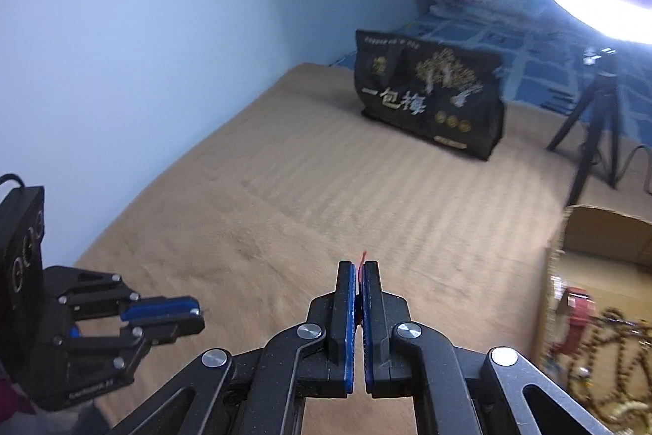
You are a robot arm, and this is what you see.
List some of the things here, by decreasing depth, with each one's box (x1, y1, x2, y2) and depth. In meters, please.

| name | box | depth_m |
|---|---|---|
| black packaging bag | [354, 30, 504, 160] | 0.383 |
| black tripod | [547, 48, 621, 206] | 0.246 |
| red wristwatch | [551, 287, 596, 355] | 0.175 |

